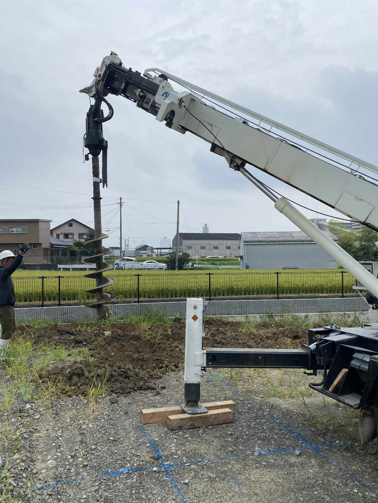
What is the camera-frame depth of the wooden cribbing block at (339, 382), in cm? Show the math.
Edges: (344, 368), (332, 393)
Physical size parallel to the image plane: about 30.8 cm
Size in the image = sqrt((344 - 332)^2 + (393 - 368)^2) = 28 px
Focal length: about 410 px
Distance from the camera = focal length * physical size / size in the image = 410 * 30.8 / 28 = 451.0 cm
